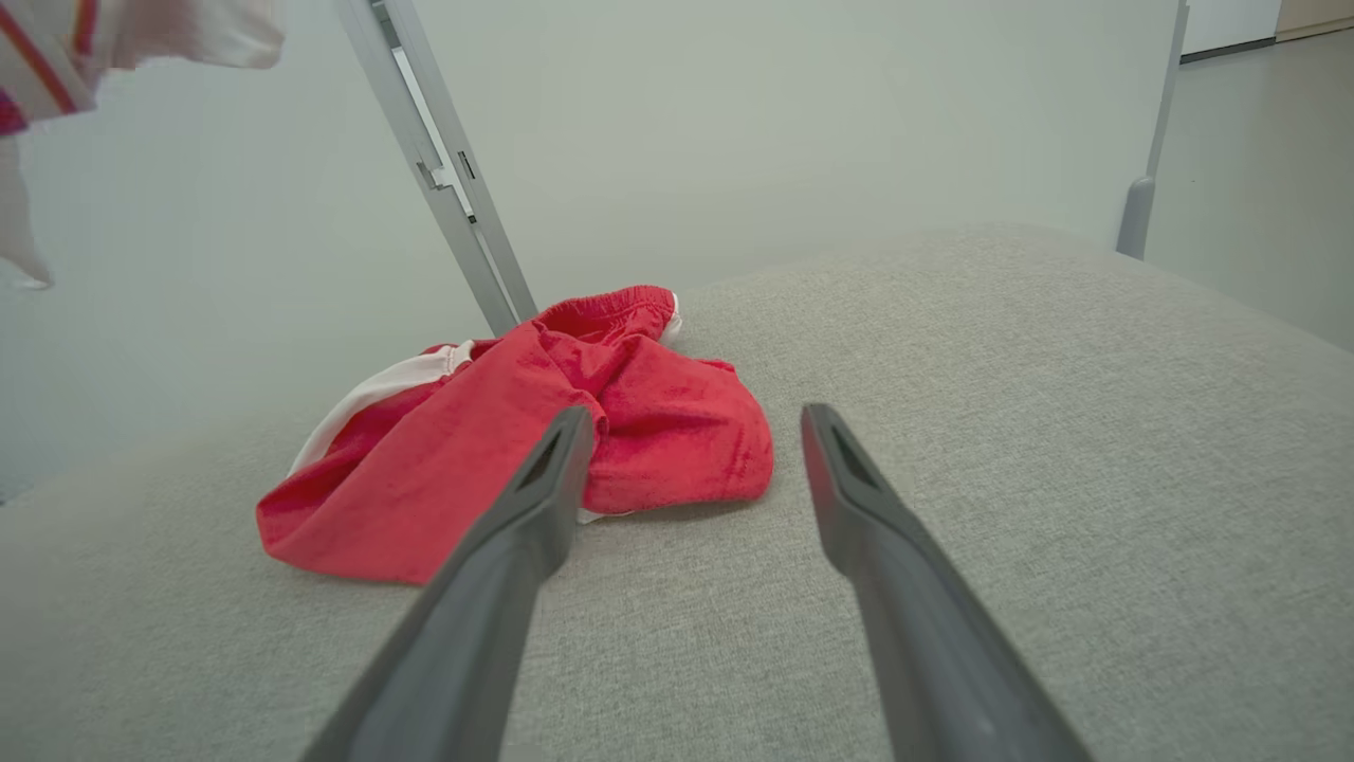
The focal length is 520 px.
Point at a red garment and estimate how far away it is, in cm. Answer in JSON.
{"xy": [368, 514], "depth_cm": 24.5}
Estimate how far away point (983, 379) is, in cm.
27.3
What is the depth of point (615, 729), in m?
0.175
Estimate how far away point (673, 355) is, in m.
0.261
